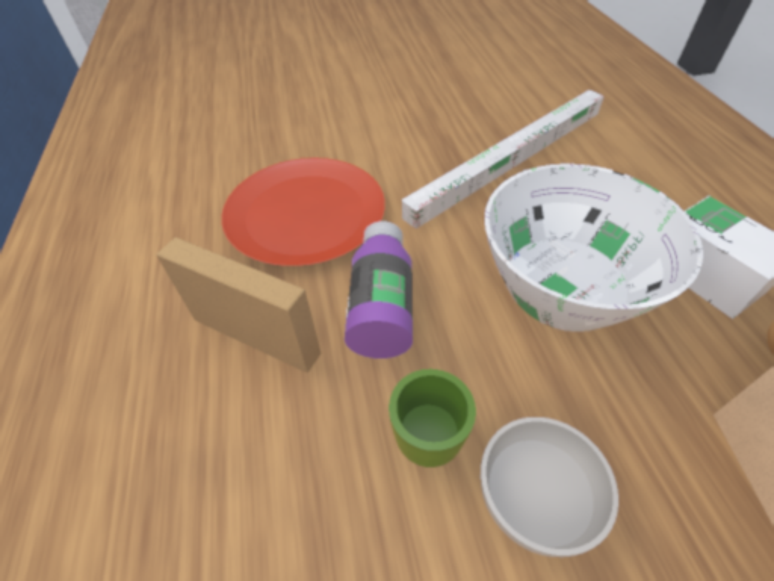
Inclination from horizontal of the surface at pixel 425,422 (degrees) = 0
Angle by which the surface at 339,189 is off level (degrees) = 1
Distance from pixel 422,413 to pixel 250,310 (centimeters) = 12.2
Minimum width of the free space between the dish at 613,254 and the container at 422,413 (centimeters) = 7.1
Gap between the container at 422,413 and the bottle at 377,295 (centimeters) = 2.9
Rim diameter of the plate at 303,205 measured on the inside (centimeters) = 13.9
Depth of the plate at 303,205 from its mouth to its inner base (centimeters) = 0.8
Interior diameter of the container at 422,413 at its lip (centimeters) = 3.9
